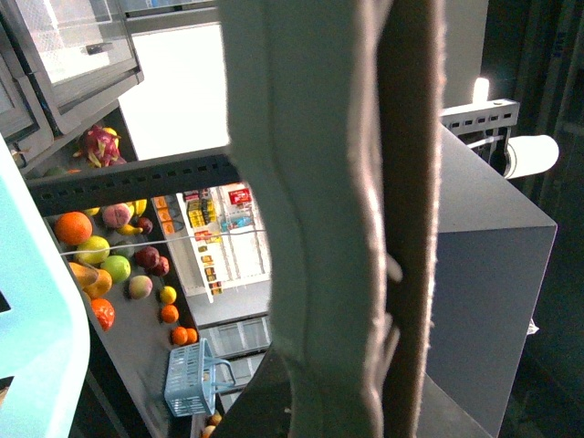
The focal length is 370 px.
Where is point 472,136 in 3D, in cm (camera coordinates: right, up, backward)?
(33.4, 16.0, -66.9)

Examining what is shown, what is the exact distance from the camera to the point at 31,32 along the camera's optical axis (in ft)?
2.05

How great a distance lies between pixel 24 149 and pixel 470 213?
1.934 ft

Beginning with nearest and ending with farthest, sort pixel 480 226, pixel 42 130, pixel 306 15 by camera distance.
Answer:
pixel 306 15, pixel 480 226, pixel 42 130

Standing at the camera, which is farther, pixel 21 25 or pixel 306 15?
pixel 21 25

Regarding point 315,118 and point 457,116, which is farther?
point 457,116

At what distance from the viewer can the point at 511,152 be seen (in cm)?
68.7

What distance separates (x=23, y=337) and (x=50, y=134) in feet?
1.66

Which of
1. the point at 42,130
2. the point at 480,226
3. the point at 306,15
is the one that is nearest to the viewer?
the point at 306,15

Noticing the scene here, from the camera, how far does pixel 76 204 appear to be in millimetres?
600

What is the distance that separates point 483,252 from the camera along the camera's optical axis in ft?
0.79

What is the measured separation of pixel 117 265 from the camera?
1049 mm

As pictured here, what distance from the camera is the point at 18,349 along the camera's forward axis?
0.22 meters

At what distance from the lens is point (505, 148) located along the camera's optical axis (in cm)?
68.5

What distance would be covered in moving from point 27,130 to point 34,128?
1.8cm

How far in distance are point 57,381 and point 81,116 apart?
69.6cm

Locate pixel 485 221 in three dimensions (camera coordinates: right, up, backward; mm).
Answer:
(128, 1, -239)

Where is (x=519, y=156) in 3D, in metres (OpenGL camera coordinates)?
(0.440, 0.129, -0.696)

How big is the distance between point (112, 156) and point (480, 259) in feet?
3.62

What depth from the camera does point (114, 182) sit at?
587 mm

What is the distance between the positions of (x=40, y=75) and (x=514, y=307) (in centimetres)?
74.5

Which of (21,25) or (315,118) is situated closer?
(315,118)

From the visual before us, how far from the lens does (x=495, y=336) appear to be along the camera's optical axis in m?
0.28
